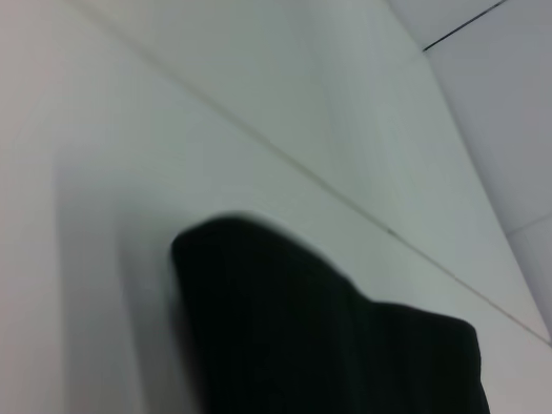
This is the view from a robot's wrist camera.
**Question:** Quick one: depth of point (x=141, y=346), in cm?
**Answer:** 23.2 cm.

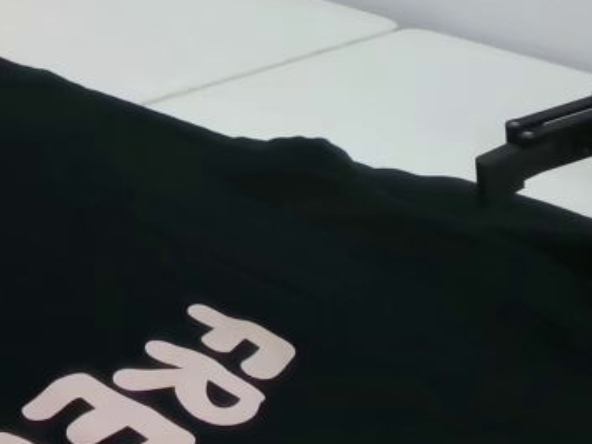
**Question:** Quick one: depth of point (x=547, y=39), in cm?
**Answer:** 87.0 cm.

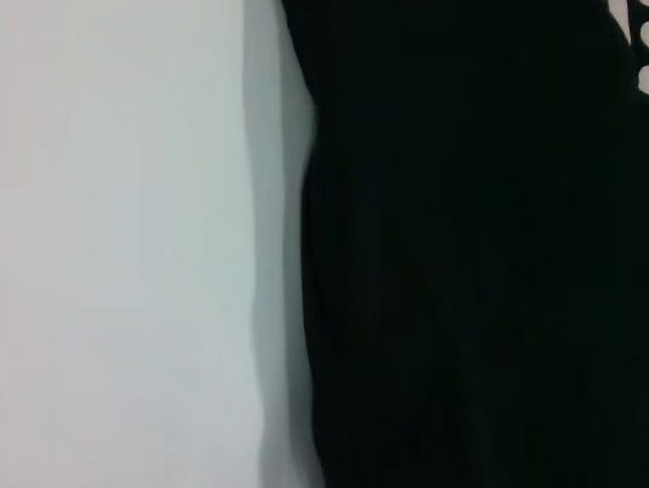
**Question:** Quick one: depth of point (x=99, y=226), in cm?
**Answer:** 18.8 cm.

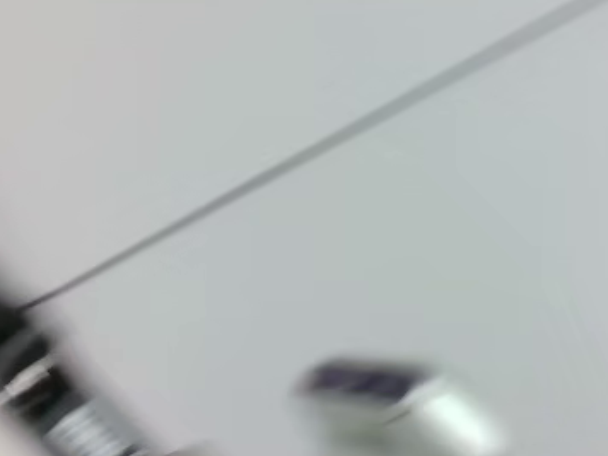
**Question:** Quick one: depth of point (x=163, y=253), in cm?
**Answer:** 66.9 cm.

